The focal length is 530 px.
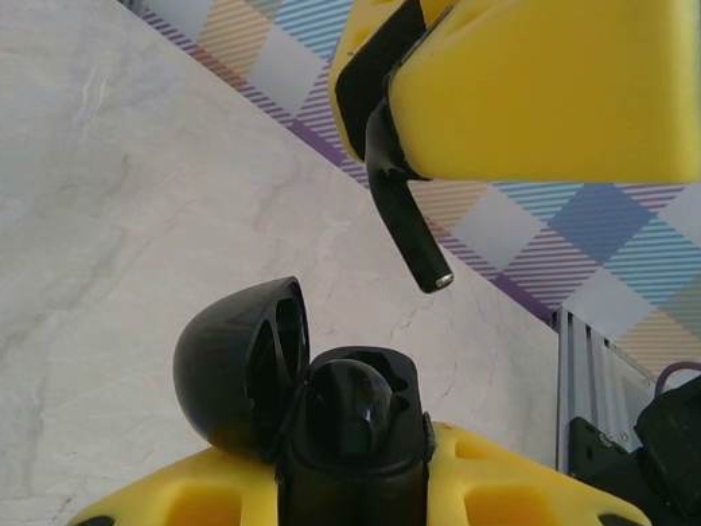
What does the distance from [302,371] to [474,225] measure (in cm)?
63.6

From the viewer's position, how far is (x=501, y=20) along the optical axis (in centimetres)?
6.2

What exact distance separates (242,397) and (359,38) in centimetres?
6.3

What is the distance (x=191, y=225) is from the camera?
43.3 centimetres

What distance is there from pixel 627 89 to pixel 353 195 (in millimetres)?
560

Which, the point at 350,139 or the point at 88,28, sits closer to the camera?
the point at 350,139

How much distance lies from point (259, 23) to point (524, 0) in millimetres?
709

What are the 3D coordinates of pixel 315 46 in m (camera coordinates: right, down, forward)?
(-0.045, -0.281, 0.681)

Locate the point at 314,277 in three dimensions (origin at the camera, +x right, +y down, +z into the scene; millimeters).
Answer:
(-32, 13, 469)

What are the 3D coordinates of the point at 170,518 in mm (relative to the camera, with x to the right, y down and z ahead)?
(-22, 31, 64)

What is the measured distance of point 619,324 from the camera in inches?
27.19

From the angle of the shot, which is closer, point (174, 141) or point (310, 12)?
point (174, 141)

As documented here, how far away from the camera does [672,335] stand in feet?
2.21

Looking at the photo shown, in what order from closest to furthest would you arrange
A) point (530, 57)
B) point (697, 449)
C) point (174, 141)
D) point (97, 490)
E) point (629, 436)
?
point (530, 57) → point (97, 490) → point (697, 449) → point (174, 141) → point (629, 436)

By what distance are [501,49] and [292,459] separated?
0.06 meters

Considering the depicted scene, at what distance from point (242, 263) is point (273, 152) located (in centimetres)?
20.2

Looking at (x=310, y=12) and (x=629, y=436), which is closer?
(x=629, y=436)

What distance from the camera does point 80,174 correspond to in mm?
407

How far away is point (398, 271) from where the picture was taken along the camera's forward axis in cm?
55.4

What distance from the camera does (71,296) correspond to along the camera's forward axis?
0.33 meters

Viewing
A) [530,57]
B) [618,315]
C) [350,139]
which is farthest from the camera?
[618,315]

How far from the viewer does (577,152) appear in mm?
68

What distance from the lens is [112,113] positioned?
1.597 feet
